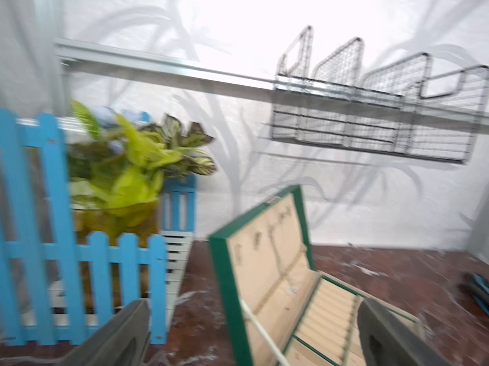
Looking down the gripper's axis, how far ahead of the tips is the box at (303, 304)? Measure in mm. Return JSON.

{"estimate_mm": 170}

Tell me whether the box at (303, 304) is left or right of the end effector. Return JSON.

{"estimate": "right"}

